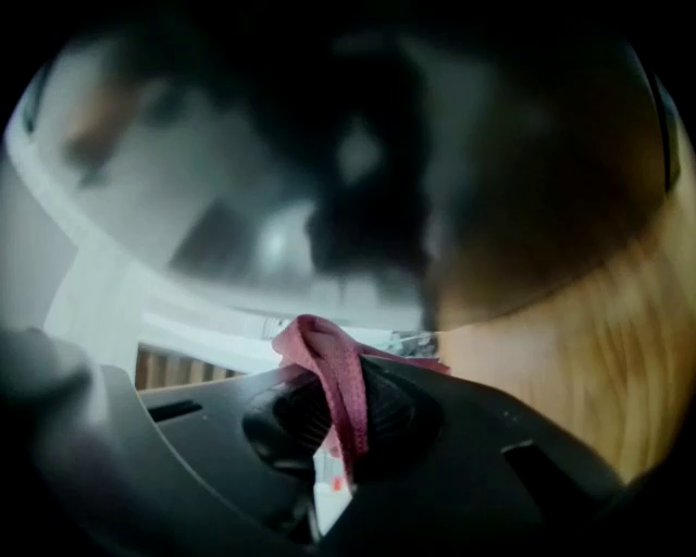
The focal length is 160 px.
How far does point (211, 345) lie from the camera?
854 millimetres

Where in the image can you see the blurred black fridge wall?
(359, 164)

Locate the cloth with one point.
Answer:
[332, 380]
